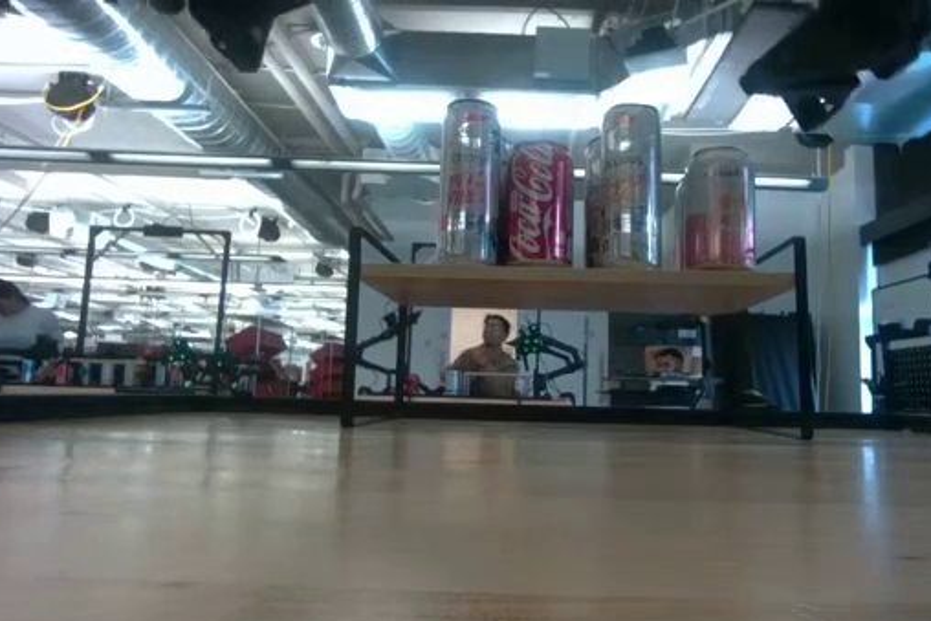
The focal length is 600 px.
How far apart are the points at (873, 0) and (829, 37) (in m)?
0.025
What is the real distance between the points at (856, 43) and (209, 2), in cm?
38.4
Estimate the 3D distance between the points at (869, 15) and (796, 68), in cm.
4.6
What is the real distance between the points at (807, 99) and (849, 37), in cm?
10.9
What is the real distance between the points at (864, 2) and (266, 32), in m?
0.396
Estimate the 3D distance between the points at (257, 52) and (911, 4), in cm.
42.3
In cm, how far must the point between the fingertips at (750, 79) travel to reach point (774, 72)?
1.3
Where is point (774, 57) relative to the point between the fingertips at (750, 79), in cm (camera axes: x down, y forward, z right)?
-0.9, -0.8, 1.0
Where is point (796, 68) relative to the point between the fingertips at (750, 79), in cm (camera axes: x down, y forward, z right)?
-0.2, -1.1, 2.2
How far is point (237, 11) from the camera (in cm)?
37.4
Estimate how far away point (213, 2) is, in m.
0.370
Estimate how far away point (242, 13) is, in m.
0.376
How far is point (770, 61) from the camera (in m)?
0.340
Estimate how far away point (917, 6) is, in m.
0.318
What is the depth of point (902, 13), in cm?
31.5
